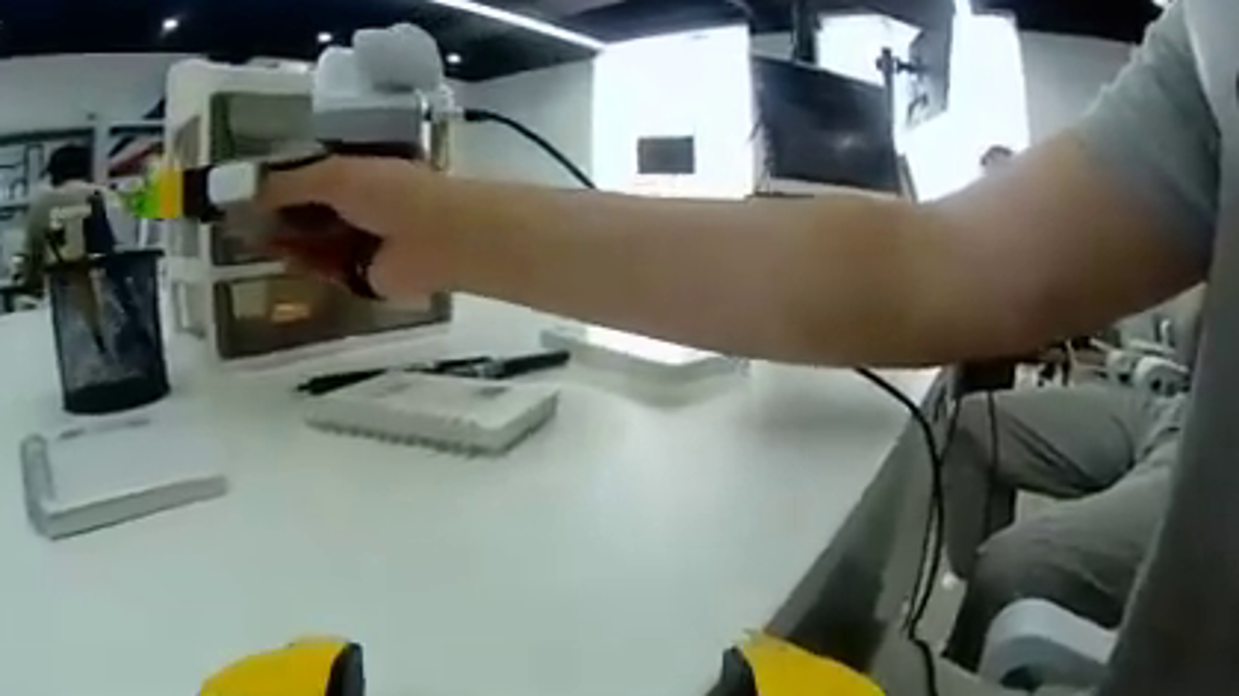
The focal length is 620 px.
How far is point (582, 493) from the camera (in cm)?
24.2
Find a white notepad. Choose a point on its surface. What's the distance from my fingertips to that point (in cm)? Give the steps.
Where the fingertips would meet: pixel (532, 588), depth ≈ 12.4 cm
White notepad: pixel (449, 414), depth ≈ 29.7 cm
Forward = object depth - fingertip depth = 29.7 - 12.4 = 17.3 cm
Right of the fingertips ≈ -4.3 cm
Down from the fingertips ≈ -1.9 cm
Total distance = √(forward² + right² + down²) = √(17.3² + (-4.3)² + (-1.9)²) = 17.9 cm
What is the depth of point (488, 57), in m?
5.560
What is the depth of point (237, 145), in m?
0.401
